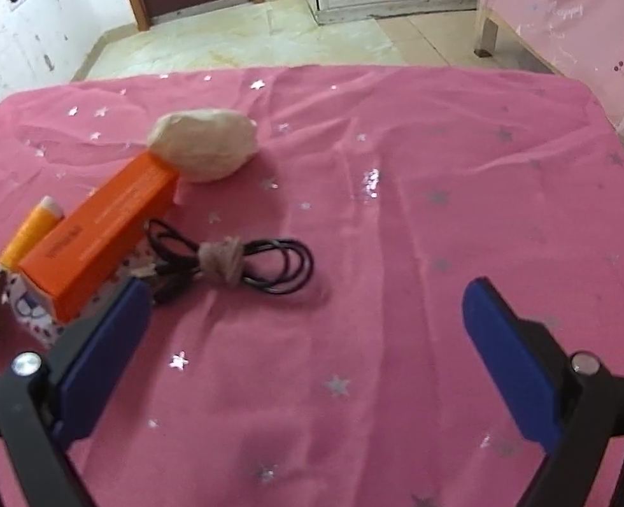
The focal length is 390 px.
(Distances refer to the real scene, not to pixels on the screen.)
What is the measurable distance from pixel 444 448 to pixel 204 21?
103.48 inches

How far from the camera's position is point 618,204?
163 millimetres

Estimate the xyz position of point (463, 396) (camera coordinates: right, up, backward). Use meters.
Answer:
(0.055, -0.055, -0.131)

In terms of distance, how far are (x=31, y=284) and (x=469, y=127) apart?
9.20 inches

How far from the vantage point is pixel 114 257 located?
0.156 m

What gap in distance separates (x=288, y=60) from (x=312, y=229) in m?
1.735

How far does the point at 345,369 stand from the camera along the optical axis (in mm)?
144

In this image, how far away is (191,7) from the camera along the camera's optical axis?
2194 mm

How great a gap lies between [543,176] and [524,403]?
0.486 feet

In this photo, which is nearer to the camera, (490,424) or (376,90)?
(490,424)

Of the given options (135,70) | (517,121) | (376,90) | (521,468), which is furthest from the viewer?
(135,70)

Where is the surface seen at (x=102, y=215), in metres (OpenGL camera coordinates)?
(-0.090, 0.013, -0.151)

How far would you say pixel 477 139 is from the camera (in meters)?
0.202

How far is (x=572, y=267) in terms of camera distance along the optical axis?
5.94 inches

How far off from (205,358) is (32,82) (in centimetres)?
200.1

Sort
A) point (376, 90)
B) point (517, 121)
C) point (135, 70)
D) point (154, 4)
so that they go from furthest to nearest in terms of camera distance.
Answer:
1. point (154, 4)
2. point (135, 70)
3. point (376, 90)
4. point (517, 121)

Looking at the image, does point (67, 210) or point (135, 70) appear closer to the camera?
point (67, 210)

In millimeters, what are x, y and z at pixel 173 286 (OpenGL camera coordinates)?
(-61, -16, -167)

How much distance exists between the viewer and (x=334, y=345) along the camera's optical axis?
15.0 centimetres

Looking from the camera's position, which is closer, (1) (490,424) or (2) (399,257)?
(1) (490,424)

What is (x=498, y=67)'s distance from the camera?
147.4cm

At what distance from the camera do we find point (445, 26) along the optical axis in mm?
1731

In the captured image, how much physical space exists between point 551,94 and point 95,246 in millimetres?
283
